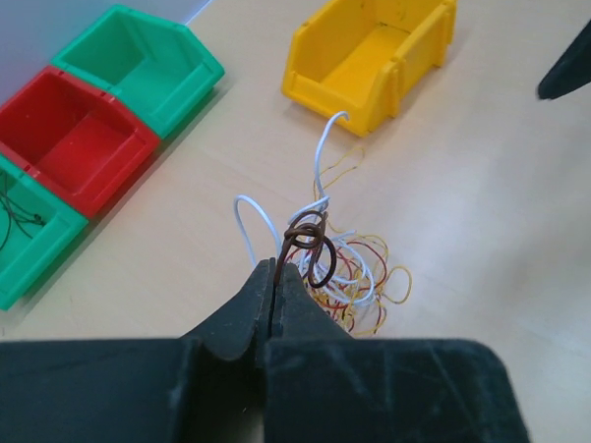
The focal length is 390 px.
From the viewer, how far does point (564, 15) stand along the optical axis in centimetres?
44.4

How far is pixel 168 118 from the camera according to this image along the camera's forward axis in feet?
1.475

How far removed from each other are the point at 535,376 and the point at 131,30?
0.602 meters

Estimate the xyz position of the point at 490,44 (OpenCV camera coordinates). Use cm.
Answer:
(22.7, -20.6, 44.7)

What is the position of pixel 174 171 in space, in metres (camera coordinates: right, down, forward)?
(-0.144, -0.060, 0.457)

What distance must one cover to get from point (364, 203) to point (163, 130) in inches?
9.67

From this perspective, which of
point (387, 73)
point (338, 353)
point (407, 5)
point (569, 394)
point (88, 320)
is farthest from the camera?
point (407, 5)

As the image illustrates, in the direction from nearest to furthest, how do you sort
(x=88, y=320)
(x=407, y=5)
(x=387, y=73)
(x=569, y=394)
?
(x=569, y=394) < (x=387, y=73) < (x=88, y=320) < (x=407, y=5)

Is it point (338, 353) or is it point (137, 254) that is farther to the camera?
point (137, 254)

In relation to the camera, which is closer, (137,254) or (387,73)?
(387,73)

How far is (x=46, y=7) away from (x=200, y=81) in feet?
0.644

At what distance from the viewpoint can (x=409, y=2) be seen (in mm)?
440

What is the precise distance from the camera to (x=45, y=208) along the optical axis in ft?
1.506

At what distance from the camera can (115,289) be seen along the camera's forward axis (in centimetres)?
39.8

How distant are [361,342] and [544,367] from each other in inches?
12.98

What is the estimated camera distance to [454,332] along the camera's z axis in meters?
0.313

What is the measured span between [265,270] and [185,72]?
1.537 feet

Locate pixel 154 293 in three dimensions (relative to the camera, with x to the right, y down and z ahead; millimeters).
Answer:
(-142, 73, 387)

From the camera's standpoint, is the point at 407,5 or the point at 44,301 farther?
the point at 407,5

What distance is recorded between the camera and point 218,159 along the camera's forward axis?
0.452 m

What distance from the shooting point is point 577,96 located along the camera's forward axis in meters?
0.391

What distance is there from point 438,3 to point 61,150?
0.495m

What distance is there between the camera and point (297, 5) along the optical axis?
0.557 metres
